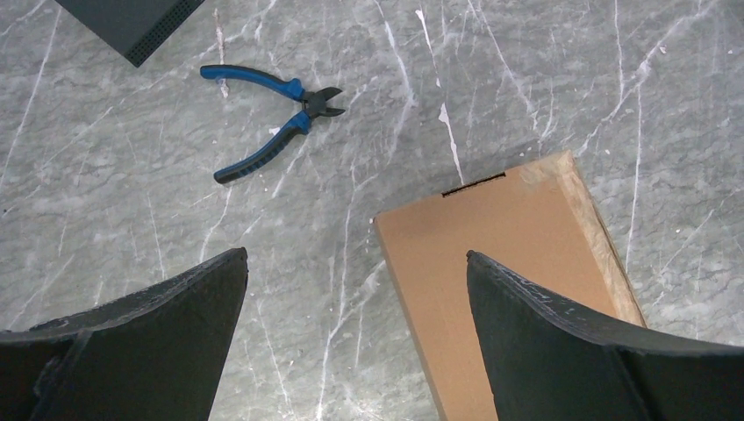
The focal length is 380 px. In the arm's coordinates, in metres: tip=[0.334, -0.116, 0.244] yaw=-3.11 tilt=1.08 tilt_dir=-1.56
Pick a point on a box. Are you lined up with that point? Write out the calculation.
Box: at (520, 217)
Where the gripper would land if it went straight down: (353, 275)
Gap right in the image ≈ 0.142 m
Gap up in the image ≈ 0.050 m
Image right, in the arm's axes = (cos(yaw), sin(yaw)) = (cos(-3.11), sin(-3.11)) = (-1.000, -0.032)
Image up, in the arm's axes = (-sin(yaw), cos(yaw)) = (0.032, -1.000)
Move = gap right × image right + gap up × image up = 0.142 × (-1.000, -0.032) + 0.050 × (0.032, -1.000) = (-0.140, -0.055) m
New position = tip + move = (0.334, -0.116) + (-0.140, -0.055) = (0.194, -0.171) m
Length of the move = √((-0.140)² + (-0.055)²) = 0.150 m
Lined up (within 0.02 m)? 0.150 ≥ 0.02, so no
